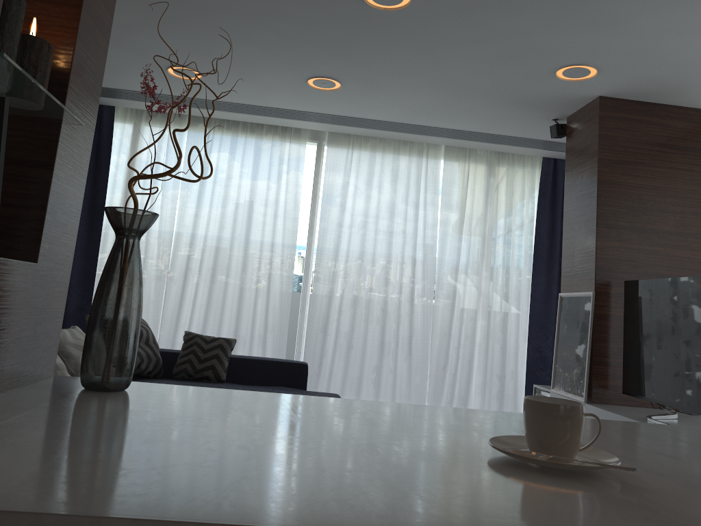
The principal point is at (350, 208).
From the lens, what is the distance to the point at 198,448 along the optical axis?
76cm

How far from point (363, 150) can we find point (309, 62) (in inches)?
68.8

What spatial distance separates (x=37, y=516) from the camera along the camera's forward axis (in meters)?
0.50

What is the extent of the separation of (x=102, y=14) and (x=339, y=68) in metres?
2.92

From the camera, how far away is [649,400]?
3.48 metres

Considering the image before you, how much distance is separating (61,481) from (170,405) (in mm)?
459

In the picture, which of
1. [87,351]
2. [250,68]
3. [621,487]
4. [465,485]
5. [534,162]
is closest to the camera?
[465,485]

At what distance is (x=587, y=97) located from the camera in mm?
4219

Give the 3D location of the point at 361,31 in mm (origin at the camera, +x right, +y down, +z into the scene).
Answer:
(62, -1039, 3534)

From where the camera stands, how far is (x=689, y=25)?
313cm

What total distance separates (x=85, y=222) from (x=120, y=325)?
2.01m

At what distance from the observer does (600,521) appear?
62cm

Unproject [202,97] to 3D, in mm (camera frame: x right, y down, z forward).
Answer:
(-1222, -918, 4986)

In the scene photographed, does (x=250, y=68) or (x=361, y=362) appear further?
(x=361, y=362)

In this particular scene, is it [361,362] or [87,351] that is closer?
[361,362]

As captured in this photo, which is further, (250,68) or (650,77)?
(250,68)

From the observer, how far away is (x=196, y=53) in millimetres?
4092

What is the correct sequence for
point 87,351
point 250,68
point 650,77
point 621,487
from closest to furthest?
point 621,487 < point 650,77 < point 250,68 < point 87,351

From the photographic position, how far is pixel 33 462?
64cm

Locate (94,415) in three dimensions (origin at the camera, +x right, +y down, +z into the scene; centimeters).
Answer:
(-38, 31, 90)

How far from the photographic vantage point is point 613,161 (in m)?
4.10

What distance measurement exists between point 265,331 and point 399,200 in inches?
67.2

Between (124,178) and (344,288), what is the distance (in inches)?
88.3
